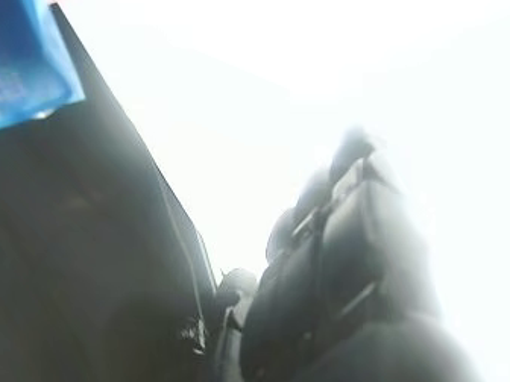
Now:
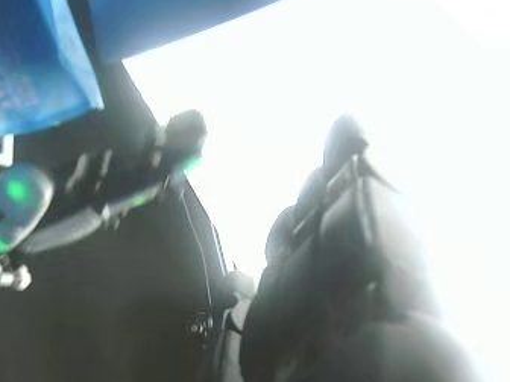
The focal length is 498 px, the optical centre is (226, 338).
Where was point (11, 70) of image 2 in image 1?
[1, 67]
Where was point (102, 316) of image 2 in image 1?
[94, 328]
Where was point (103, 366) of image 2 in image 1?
[97, 378]
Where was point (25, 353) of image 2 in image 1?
[18, 368]
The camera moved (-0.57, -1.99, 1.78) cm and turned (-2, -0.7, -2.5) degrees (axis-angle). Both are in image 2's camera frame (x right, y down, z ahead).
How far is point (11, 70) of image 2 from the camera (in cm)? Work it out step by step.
In image 1: (1, 67)
Lens distortion: small
Without the rotation = (1, 67) rotated by (2, 0.7, 2.5) degrees = (16, 36)
Shift in y = 36 - 70 = -34 px
Pixels from centre = 36 - 338 = -302 px
Depth = (focal length · move down - pixels from centre · move ahead) / shift = (498 · (-1.99) - (-302) · 1.78) / (-34) = (-991.02 - (-537.56)) / (-34) = -453.46 / (-34) = 13.3 cm
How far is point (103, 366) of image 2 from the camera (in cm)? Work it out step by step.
In image 1: (97, 378)
Lens distortion: small
Without the rotation = (97, 378) rotated by (2, 0.7, 2.5) degrees = (102, 355)
Shift in y = 355 - 366 = -11 px
Pixels from centre = 355 - 338 = 17 px
Depth = (focal length · move down - pixels from centre · move ahead) / shift = (498 · (-1.99) - 17 · 1.78) / (-11) = (-991.02 - 30.26) / (-11) = -1021.28 / (-11) = 92.8 cm
